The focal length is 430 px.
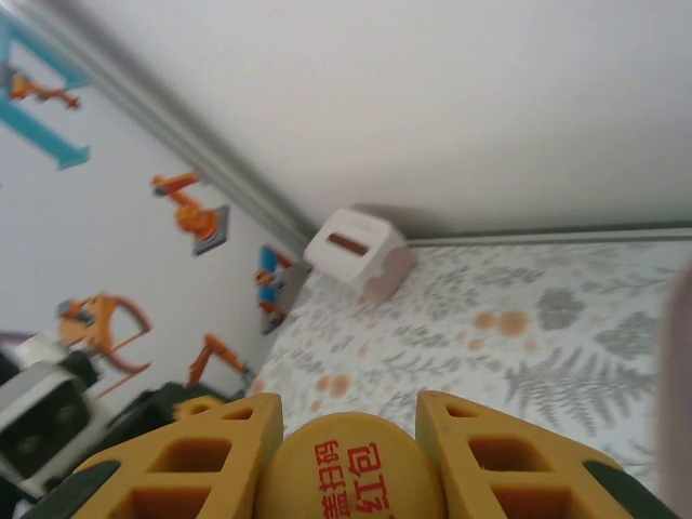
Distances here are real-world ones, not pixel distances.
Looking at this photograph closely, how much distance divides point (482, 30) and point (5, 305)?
2.485 feet

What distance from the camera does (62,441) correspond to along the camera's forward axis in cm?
21.8

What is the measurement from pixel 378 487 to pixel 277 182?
871 millimetres

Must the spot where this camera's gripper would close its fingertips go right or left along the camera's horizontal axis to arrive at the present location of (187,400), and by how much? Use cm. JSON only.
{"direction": "left", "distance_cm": 9.9}

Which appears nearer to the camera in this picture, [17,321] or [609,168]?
[609,168]

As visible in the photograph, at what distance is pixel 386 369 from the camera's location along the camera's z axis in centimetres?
65.7

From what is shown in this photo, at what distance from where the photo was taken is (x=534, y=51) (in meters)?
0.42

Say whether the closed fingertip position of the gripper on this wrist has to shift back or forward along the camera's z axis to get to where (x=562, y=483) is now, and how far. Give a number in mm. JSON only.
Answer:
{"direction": "back", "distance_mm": 35}

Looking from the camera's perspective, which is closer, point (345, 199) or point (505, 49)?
point (505, 49)

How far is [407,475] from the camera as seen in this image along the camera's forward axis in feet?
0.24

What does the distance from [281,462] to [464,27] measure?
460 millimetres

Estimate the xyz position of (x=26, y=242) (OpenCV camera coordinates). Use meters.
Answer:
(-0.504, -0.025, 0.663)

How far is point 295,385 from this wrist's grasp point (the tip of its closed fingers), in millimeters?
710

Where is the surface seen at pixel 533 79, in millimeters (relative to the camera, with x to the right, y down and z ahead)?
(196, -188, 443)

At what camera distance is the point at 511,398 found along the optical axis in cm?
50.9

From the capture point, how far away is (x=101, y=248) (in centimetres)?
73.4

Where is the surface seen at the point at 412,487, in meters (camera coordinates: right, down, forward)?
(0.011, 0.038, 0.071)

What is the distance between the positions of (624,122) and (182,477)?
0.53 meters

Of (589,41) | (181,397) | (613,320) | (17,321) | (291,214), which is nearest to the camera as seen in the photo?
(181,397)

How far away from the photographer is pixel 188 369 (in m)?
0.84

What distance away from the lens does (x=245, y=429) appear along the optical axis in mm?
74

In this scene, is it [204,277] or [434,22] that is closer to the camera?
[434,22]

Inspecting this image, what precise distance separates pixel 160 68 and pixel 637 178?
73.4 cm

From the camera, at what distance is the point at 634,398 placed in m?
0.43

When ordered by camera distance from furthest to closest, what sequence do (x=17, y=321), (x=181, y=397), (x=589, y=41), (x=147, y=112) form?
1. (x=147, y=112)
2. (x=17, y=321)
3. (x=589, y=41)
4. (x=181, y=397)

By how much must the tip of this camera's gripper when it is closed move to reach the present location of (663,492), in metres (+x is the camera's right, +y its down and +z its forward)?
(0.281, 0.174, 0.283)

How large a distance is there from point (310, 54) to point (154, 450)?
0.56 metres
